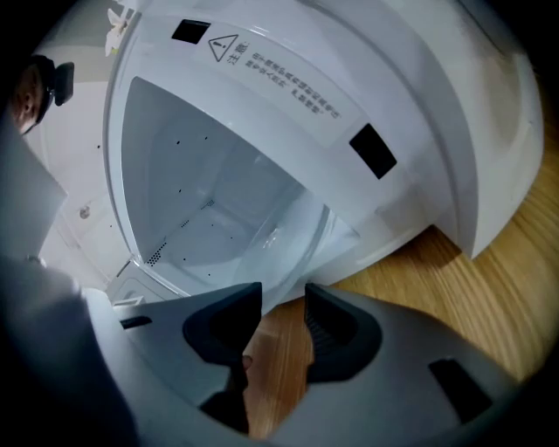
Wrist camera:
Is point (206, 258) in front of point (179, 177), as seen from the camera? no
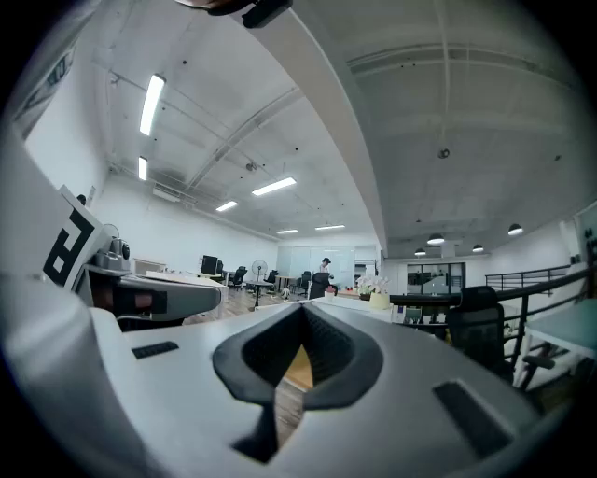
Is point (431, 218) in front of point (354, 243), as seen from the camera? yes
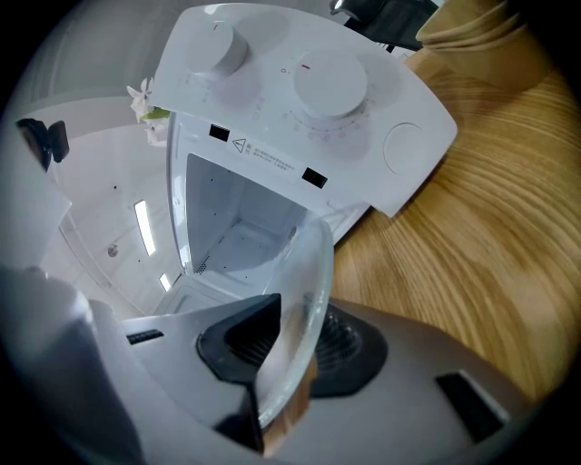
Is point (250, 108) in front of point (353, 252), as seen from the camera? yes
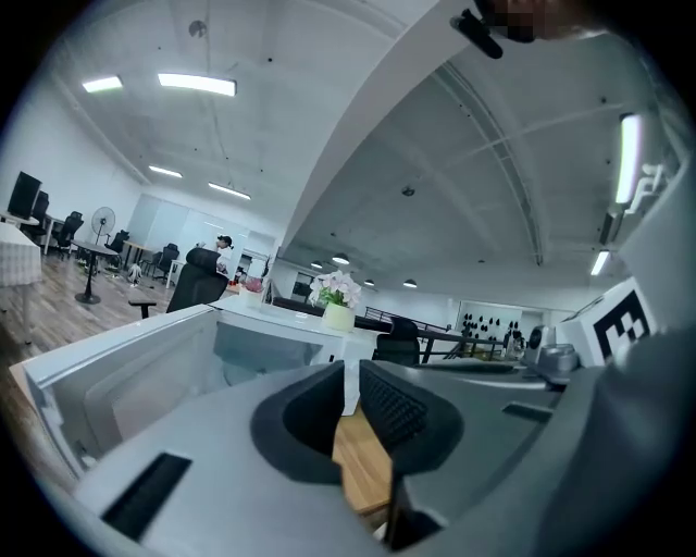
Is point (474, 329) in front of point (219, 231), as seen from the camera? no
